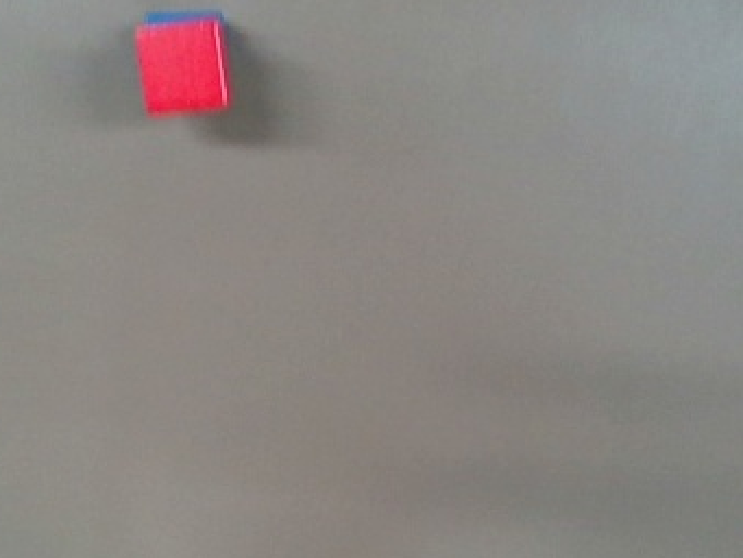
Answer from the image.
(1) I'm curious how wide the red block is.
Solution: 2.0 in
